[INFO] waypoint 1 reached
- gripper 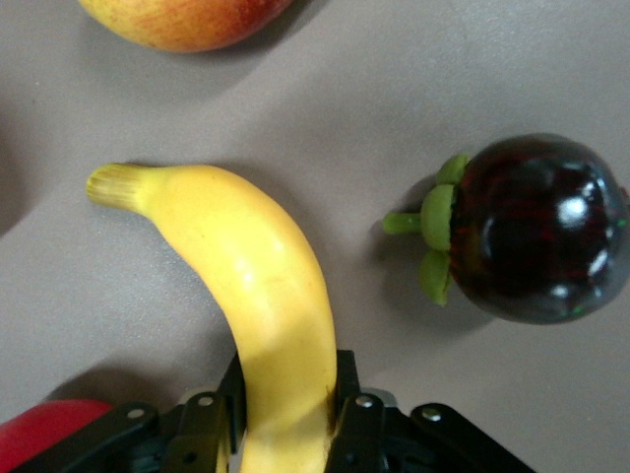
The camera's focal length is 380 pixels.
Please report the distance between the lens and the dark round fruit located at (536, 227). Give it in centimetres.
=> 10.7
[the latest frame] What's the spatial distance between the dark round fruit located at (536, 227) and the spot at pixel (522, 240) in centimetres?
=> 0.5
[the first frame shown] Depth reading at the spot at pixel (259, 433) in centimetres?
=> 12.8
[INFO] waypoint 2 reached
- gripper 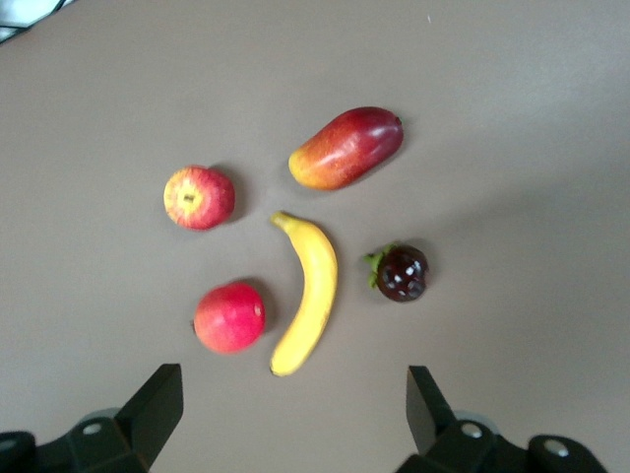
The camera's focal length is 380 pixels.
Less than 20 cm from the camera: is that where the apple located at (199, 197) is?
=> no
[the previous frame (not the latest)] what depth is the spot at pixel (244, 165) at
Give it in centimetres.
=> 15.4
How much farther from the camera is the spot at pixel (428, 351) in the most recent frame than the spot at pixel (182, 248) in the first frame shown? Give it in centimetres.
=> 31.8
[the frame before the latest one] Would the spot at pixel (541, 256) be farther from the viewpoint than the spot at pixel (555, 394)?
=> no
